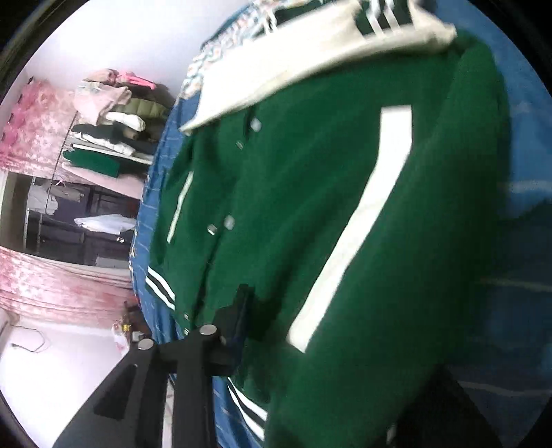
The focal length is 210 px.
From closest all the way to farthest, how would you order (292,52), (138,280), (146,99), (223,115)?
(292,52) → (223,115) → (138,280) → (146,99)

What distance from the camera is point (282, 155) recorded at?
0.616 ft

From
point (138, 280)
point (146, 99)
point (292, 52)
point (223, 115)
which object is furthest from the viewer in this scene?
point (146, 99)

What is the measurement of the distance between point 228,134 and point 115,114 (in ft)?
4.936

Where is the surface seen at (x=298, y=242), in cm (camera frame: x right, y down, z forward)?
(1.4, 0.6, 14.9)

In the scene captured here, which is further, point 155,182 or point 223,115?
point 155,182

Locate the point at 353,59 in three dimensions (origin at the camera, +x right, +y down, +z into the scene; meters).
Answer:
(0.076, -0.176, 0.150)

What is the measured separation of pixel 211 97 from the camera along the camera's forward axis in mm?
354

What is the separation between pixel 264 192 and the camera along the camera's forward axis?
0.617 feet

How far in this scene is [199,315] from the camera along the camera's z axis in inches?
9.18

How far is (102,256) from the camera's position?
2.031 metres

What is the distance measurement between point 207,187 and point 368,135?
0.216 m

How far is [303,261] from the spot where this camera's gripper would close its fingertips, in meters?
0.028

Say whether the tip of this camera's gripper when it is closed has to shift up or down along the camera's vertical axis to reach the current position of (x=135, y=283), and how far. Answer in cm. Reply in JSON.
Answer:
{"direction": "down", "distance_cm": 14.3}

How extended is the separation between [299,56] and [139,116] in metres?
1.554

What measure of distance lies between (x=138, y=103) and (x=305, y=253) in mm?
1736

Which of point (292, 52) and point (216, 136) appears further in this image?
point (216, 136)

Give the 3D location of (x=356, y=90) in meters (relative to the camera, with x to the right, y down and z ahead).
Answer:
(0.068, -0.124, 0.145)

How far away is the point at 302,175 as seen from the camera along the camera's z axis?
0.542 ft

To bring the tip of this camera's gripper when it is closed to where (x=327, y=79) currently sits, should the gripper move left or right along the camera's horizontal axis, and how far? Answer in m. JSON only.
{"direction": "right", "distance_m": 0.050}

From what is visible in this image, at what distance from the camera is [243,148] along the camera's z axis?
0.247 m

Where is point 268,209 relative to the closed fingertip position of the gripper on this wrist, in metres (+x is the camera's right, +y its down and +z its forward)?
(-0.008, -0.055, 0.052)

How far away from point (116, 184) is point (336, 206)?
171.1 cm

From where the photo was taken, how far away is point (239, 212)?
21.2cm

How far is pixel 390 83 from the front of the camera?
122mm

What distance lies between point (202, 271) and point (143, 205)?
0.660 m

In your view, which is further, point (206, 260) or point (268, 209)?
point (206, 260)
